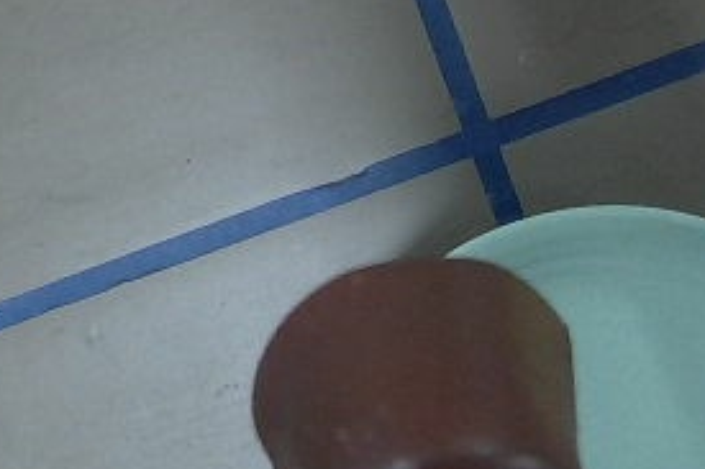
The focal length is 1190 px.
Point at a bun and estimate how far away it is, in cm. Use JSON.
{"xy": [421, 408], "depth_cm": 13.9}
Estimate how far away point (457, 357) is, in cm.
14.5
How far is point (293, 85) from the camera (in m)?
0.42
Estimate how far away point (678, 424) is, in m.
0.42
